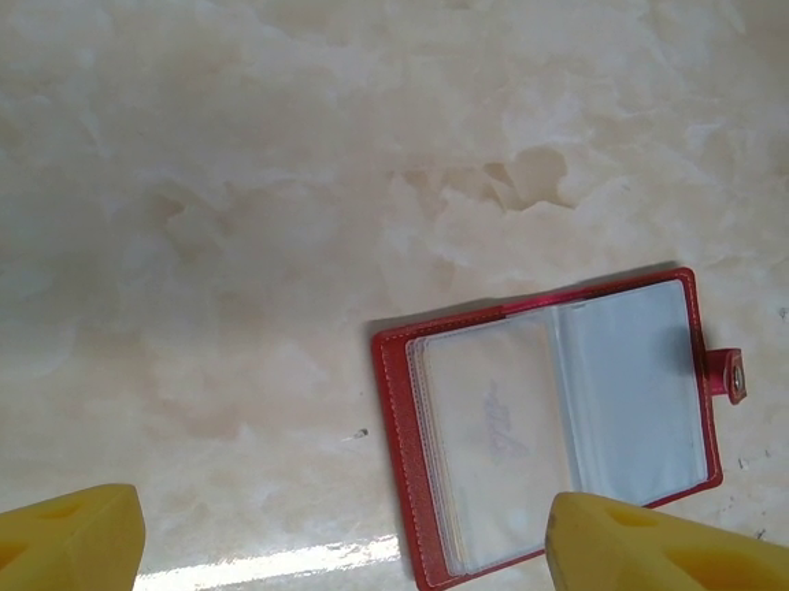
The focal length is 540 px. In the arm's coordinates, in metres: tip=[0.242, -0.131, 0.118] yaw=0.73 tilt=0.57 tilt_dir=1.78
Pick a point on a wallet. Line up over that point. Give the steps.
Wallet: pixel (522, 402)
Where the gripper would land: (255, 423)
Gap right in the image ≈ 0.108 m
Gap up in the image ≈ 0.005 m
Image right, in the arm's axes = (cos(yaw), sin(yaw)) = (cos(0.73), sin(0.73)) = (0.745, 0.667)
Image up, in the arm's axes = (-sin(yaw), cos(yaw)) = (-0.667, 0.745)
Move = gap right × image right + gap up × image up = 0.108 × (0.745, 0.667) + 0.005 × (-0.667, 0.745) = (0.077, 0.076) m
New position = tip + move = (0.242, -0.131) + (0.077, 0.076) = (0.319, -0.055) m
Distance to move = √(0.077² + 0.076²) = 0.108 m
Lined up already (within 0.02 m)? 0.108 ≥ 0.02, so no
